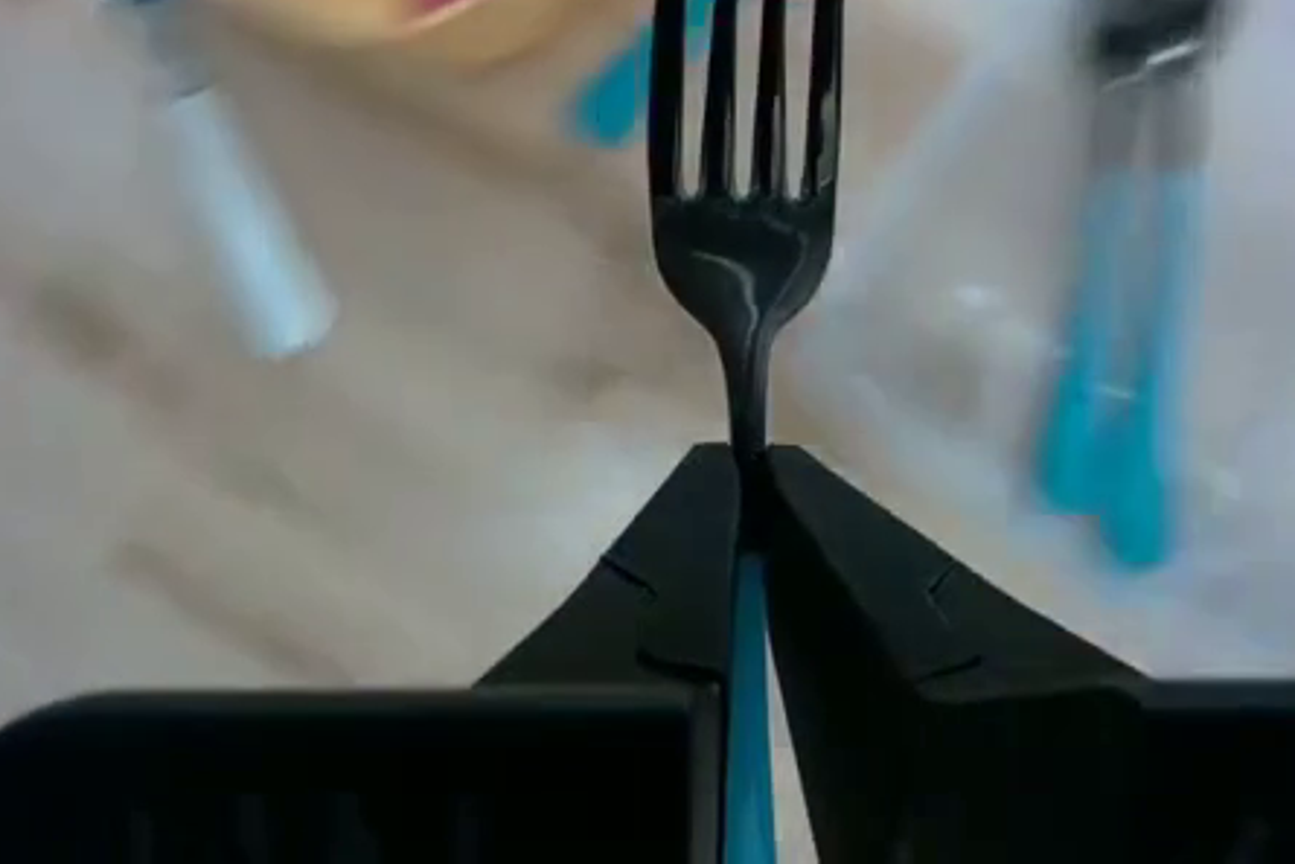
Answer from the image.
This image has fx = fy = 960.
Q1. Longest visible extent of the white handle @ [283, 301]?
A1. 3.5 inches

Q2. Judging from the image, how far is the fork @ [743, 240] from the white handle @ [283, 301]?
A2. 8.8 inches

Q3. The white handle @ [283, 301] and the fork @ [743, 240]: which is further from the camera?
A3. The white handle

